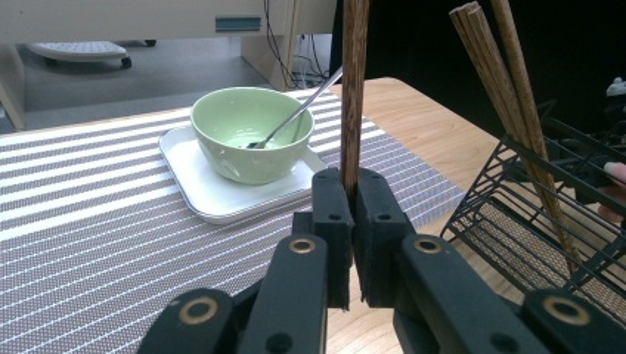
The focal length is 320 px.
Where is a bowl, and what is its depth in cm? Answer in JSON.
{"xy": [238, 114], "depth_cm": 36.3}
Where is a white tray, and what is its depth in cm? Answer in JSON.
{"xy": [225, 201], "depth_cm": 31.3}
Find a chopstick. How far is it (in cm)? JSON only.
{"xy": [510, 92], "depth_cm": 20.5}
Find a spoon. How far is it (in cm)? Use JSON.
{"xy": [316, 95], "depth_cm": 34.8}
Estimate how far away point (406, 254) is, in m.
0.069
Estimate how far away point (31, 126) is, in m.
1.239
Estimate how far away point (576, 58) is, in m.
0.796
